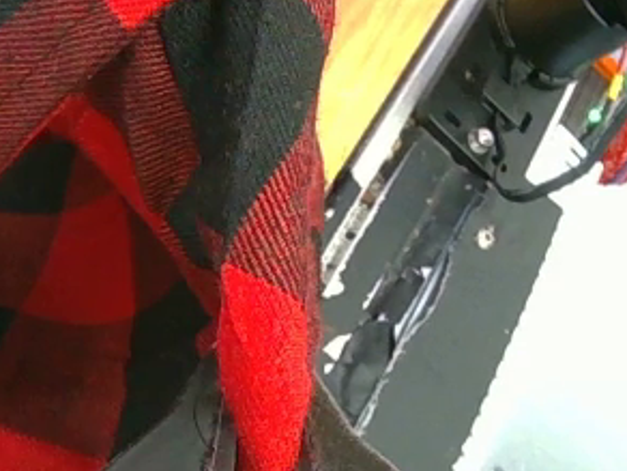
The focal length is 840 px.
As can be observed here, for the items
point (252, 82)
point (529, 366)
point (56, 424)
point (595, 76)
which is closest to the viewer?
point (252, 82)

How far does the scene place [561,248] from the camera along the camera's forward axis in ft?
1.51

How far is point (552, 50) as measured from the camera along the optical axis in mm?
449

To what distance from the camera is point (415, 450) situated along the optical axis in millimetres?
374

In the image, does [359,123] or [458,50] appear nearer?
[359,123]

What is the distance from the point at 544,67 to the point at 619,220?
102 mm

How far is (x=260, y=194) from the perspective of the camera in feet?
0.36

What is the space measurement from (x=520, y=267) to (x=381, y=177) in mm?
90

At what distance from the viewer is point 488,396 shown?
0.40 metres

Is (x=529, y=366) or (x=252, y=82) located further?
(x=529, y=366)

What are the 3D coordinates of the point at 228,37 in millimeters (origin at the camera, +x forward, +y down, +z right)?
(122, -28, -12)

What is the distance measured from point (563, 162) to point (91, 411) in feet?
1.12

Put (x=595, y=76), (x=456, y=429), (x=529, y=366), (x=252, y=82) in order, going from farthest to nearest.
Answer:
(x=595, y=76) → (x=529, y=366) → (x=456, y=429) → (x=252, y=82)

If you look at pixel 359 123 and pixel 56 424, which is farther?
pixel 359 123

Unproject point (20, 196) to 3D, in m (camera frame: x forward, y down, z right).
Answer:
(0.233, -0.011, -0.083)

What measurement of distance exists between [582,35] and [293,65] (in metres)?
0.35

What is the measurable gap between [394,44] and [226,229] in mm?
348

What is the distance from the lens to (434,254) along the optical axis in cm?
41.1

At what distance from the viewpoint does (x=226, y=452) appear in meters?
0.10

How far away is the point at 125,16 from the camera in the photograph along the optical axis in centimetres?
12.3

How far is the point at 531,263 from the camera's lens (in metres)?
0.44

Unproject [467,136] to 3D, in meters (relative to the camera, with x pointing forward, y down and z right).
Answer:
(0.437, -0.050, 0.078)

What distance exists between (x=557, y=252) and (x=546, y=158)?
5.4 cm
